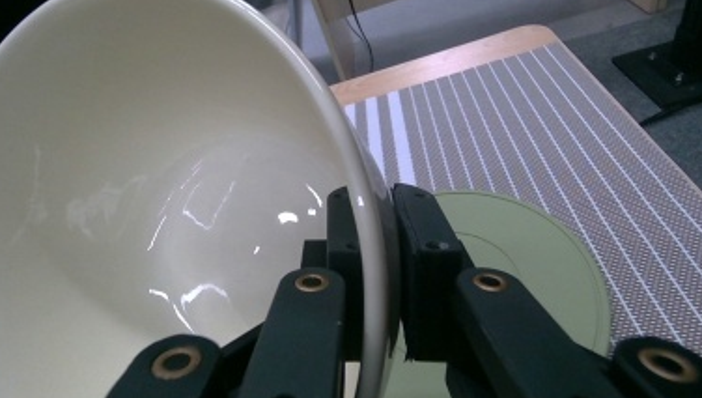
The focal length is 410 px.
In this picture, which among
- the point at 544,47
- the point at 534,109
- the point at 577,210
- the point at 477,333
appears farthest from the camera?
the point at 544,47

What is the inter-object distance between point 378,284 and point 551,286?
174 millimetres

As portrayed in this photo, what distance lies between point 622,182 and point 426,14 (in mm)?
2041

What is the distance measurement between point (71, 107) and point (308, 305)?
0.496 feet

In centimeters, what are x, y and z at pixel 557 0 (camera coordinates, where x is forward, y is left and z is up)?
(174.3, -88.9, 85.5)

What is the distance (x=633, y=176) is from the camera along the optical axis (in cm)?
25.0

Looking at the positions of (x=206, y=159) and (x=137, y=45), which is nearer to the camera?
(x=137, y=45)

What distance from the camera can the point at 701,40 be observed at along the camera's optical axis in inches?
44.44

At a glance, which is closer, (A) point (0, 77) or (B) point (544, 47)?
(A) point (0, 77)

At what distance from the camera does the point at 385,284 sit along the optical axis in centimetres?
7.5

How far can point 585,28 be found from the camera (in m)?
1.53

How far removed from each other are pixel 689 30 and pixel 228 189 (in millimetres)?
1469

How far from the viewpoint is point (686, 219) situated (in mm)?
221

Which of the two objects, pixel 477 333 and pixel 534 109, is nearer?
pixel 477 333

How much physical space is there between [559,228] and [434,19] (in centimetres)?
199.8

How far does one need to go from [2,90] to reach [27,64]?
15 mm

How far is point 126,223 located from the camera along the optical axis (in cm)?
17.7

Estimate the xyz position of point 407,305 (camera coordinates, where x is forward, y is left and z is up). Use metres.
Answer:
(0.080, -0.011, -0.021)

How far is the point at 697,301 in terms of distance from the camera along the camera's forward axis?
0.19 metres

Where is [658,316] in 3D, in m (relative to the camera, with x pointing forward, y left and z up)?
(0.193, -0.145, -0.055)

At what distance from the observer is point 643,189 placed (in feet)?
0.79

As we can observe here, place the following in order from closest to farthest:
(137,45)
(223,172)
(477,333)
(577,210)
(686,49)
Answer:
(477,333)
(137,45)
(223,172)
(577,210)
(686,49)

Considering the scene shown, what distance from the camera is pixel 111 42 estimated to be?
0.13m
